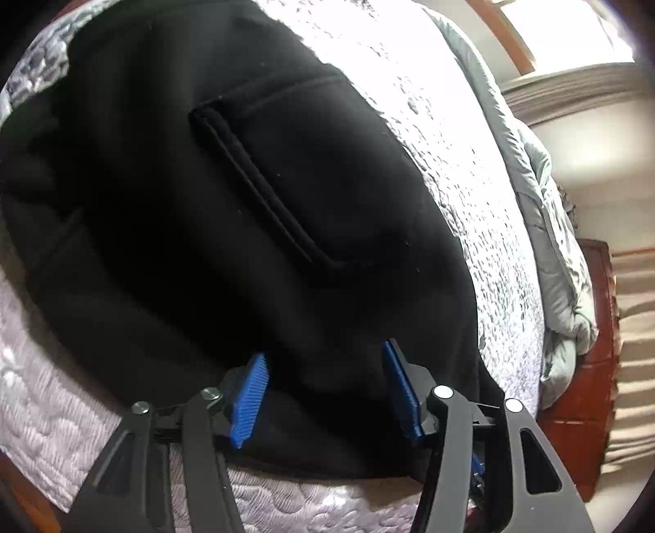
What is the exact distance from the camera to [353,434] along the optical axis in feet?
0.45

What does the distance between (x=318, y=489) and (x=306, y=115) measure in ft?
0.72

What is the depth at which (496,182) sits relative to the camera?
0.58 metres

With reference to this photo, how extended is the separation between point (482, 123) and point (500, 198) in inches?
14.53

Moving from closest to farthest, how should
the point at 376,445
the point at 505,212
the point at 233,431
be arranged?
the point at 233,431 → the point at 376,445 → the point at 505,212

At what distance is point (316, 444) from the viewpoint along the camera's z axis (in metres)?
0.12

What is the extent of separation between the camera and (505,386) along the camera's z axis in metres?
0.39

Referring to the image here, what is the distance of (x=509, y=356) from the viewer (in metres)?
0.41

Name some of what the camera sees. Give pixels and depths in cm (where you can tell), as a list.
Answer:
- back pocket (278,176): 9.5 cm
- quilted mattress (471,185): 36.9 cm
- grey comforter (553,230)

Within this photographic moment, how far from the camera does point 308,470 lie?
0.12m

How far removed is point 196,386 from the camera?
9.9 centimetres

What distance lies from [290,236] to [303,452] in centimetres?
11.7

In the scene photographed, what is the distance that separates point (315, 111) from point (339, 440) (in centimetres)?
17.9

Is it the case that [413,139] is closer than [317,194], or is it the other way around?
[317,194]

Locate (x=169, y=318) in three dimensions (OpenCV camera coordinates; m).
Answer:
(-0.072, 0.018, 0.097)

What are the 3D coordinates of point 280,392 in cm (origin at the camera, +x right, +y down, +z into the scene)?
(-2.5, 6.0, 12.2)

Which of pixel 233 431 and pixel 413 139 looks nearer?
pixel 233 431

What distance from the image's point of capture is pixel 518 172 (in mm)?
744
